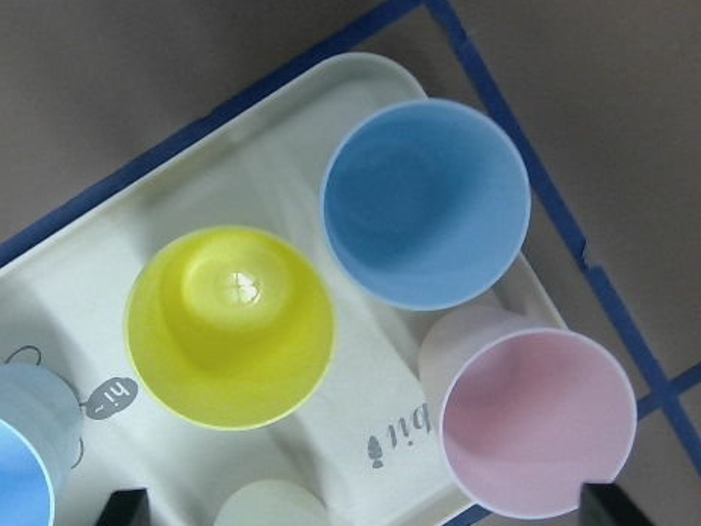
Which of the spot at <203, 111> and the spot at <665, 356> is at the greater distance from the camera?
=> The spot at <665, 356> is the farther one.
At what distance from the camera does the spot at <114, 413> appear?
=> I'd say 334 mm.
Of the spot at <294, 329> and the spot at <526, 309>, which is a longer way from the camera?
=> Probably the spot at <526, 309>.
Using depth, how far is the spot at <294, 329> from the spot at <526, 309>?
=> Around 120 mm, point to point.
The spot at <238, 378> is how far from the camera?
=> About 293 mm.
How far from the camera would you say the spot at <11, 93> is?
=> Approximately 309 mm.
